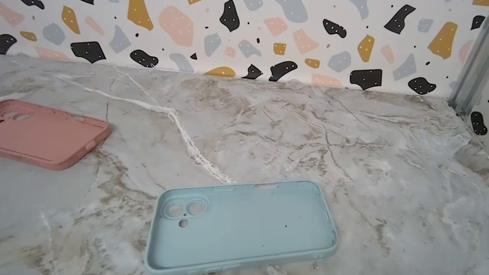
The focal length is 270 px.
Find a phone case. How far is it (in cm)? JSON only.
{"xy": [219, 227], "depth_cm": 22.5}
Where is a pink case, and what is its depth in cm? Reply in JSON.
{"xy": [22, 131], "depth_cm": 30.1}
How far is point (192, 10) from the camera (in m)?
0.433
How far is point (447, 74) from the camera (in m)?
0.455
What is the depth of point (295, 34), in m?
0.440
